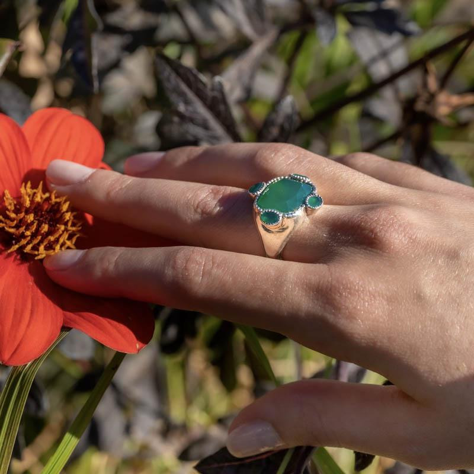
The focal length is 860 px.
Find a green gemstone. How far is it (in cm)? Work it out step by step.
Location: (284, 195)
Endpoints: (256, 201), (313, 189)
Apparent size = sqrt((313 - 256)^2 + (201 - 189)^2) = 58 px
Physical size ≈ 1.4 cm
Distance = focal length * physical size / apparent size = 860 * 1.4 / 58 = 20.8 cm
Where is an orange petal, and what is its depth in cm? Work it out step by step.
Location: (110, 320)
Endpoints: (63, 306), (151, 333)
Apparent size = sqrt((151 - 63)^2 + (333 - 306)^2) = 92 px
Physical size ≈ 2.2 cm
Distance = focal length * physical size / apparent size = 860 * 2.2 / 92 = 20.6 cm
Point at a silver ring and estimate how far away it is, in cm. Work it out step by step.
Location: (282, 209)
Endpoints: (265, 252), (300, 174)
Apparent size = sqrt((300 - 265)^2 + (252 - 174)^2) = 85 px
Physical size ≈ 2.1 cm
Distance = focal length * physical size / apparent size = 860 * 2.1 / 85 = 21.2 cm
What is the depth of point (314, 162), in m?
0.23
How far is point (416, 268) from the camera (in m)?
0.20
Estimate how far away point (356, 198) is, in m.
0.23
